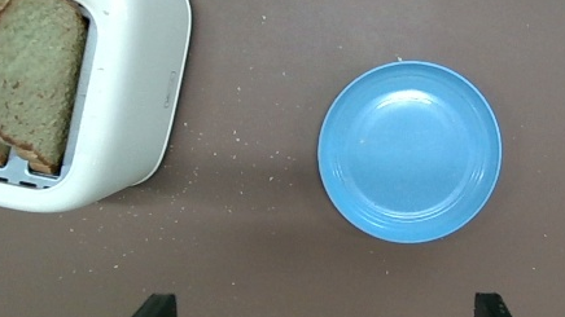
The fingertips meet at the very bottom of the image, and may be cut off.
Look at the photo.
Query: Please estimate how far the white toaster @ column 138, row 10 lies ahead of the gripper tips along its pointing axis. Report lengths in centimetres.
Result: 24.9 centimetres
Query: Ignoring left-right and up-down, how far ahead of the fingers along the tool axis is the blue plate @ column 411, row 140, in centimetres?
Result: 39.4 centimetres
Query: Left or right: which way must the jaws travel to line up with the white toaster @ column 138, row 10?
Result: left
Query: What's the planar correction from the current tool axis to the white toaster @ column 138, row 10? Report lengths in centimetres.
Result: left: 16.8 centimetres; up: 12.4 centimetres
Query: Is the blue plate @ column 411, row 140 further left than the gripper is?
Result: no
